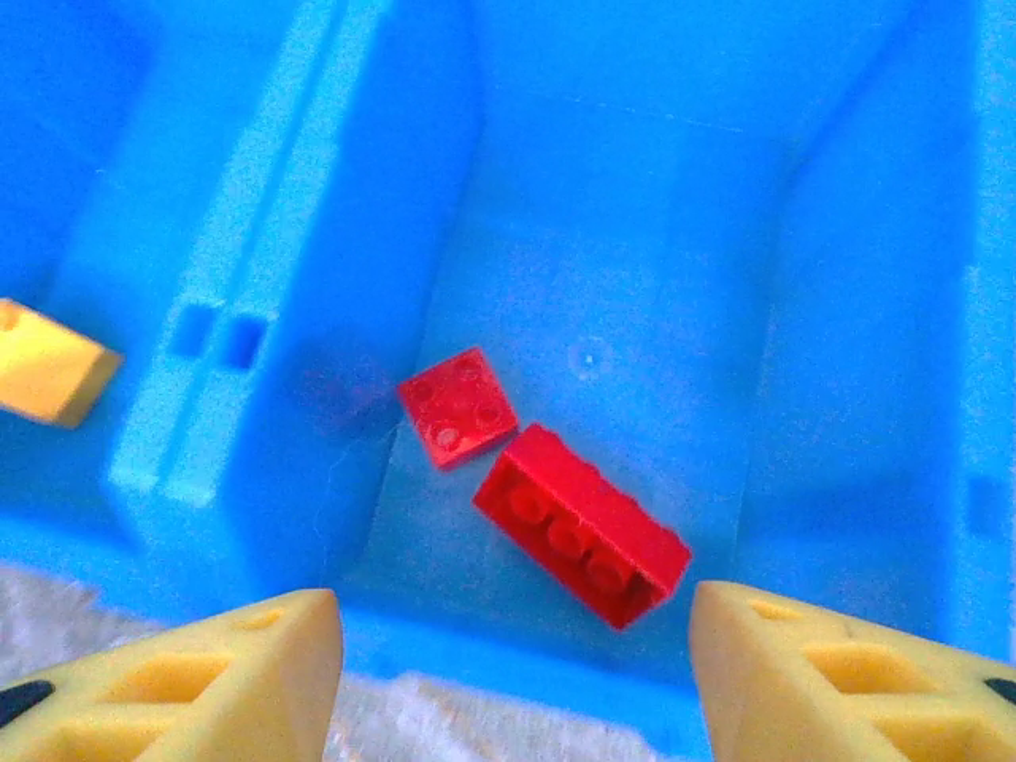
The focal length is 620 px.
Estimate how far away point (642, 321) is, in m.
0.235
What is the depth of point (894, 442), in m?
0.134
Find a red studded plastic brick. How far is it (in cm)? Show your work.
Pixel: (588, 532)
Endpoints: (498, 460), (666, 598)
Size in pixels = √((666 - 498)² + (598 - 460)²) = 217 px
True size ≈ 6.5 cm
Distance from the camera = focal length × true size / size in pixels = 620 × 6.5 / 217 = 18.6 cm
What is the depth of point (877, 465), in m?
0.138
